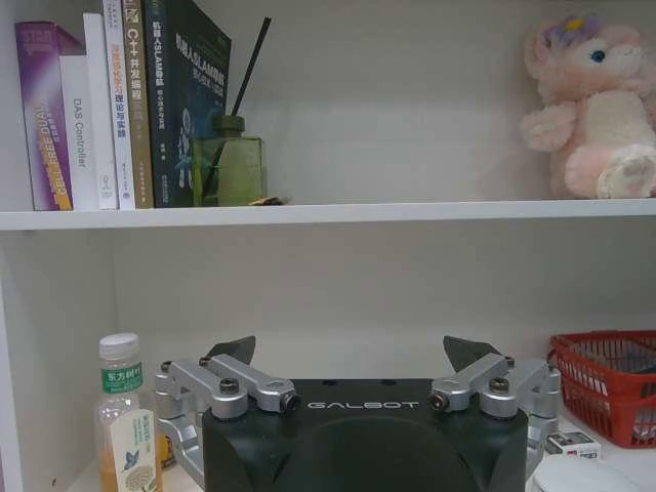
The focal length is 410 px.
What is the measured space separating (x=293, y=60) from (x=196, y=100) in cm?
18.7

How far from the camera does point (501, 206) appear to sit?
428 mm

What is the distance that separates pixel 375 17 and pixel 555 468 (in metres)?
0.64

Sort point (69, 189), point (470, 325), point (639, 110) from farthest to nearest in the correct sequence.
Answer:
point (470, 325), point (639, 110), point (69, 189)

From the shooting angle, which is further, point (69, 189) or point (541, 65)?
point (541, 65)

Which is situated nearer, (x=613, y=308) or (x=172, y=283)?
(x=172, y=283)

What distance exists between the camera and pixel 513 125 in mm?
663

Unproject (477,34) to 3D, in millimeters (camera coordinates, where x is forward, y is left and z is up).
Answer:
(642, -235, 348)

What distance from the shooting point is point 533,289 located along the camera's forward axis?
0.70m

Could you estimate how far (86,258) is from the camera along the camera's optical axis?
565mm

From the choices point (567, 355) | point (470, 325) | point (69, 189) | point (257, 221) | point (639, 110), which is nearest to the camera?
point (257, 221)

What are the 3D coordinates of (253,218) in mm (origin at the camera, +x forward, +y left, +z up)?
(413, 78, 34)

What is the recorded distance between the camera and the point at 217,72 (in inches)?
23.11

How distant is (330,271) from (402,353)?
18.9 centimetres

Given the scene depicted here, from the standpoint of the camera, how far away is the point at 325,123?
64.2 centimetres

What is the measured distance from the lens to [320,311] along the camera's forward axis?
674mm

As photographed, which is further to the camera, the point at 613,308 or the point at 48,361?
the point at 613,308

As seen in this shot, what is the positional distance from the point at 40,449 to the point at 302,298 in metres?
0.38

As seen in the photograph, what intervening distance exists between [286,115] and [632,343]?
717mm

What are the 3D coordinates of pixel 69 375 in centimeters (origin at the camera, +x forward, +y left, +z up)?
(51.3, 33.4, -15.8)

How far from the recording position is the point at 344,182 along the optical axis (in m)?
0.65

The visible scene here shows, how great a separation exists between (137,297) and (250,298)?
181mm

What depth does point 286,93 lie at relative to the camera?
0.63 meters
